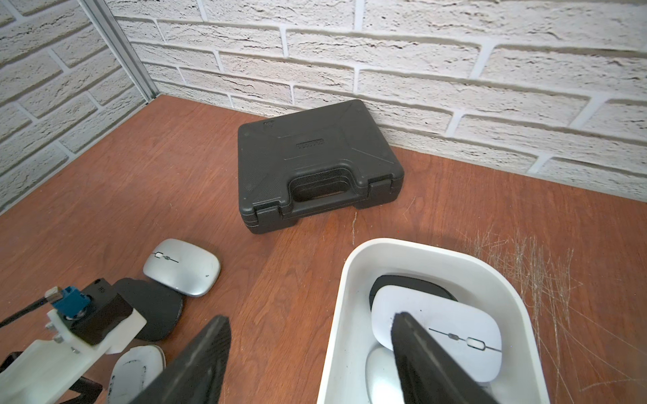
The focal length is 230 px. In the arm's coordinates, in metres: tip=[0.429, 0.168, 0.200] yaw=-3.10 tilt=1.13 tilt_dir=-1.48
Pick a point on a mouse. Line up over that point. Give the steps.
Mouse: at (180, 265)
Where the gripper would land: (326, 358)
Error right in the picture ≈ -0.199 m
Error up in the picture ≈ 0.102 m
Picture right, in the arm's axes = (cos(yaw), sin(yaw)) = (cos(-3.10), sin(-3.10)) = (-0.999, -0.042)
Picture up, in the arm's axes = (-sin(yaw), cos(yaw)) = (0.042, -0.999)
Move = error right × picture right + error up × picture up = -0.199 × (-0.999, -0.042) + 0.102 × (0.042, -0.999) = (0.203, -0.094) m
Goal = tip + move = (0.429, 0.168) + (0.203, -0.094) = (0.632, 0.074) m
Length of the move = √(0.203² + (-0.094)²) = 0.224 m
Lined up before the move (within 0.02 m)? 0.224 ≥ 0.02, so no
